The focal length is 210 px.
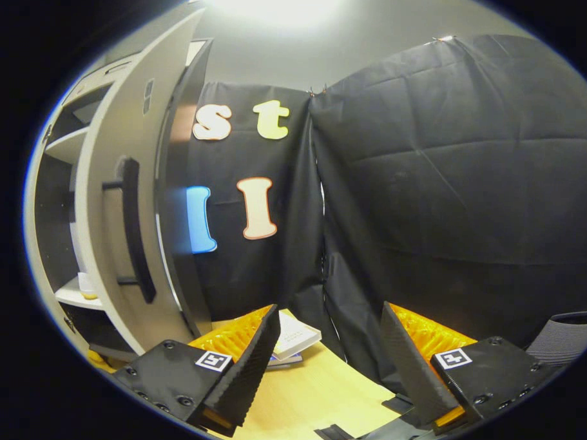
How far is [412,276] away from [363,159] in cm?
51.1

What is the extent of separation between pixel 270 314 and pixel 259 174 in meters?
0.84

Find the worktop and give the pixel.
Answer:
(309, 397)

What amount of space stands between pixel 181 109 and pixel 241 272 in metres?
0.72

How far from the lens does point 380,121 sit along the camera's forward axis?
617mm

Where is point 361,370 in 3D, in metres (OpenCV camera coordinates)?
(0.291, 0.858, 0.725)

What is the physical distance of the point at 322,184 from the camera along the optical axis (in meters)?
1.00

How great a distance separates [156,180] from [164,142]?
0.263 ft

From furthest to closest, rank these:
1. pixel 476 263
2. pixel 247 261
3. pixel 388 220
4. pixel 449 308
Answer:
pixel 247 261, pixel 388 220, pixel 449 308, pixel 476 263

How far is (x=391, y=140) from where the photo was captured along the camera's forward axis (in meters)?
0.59

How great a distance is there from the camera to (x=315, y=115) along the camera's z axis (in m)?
0.99

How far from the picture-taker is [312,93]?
3.597ft

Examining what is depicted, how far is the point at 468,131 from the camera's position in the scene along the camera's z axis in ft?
1.14

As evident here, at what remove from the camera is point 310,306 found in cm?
94.9

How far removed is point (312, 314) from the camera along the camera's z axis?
939 mm

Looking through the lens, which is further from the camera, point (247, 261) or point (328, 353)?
point (247, 261)

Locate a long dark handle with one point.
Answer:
[131, 230]

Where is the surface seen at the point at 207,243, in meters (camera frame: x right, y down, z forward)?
(-0.335, 0.101, 0.738)

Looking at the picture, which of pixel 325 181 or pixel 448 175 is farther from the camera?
pixel 325 181
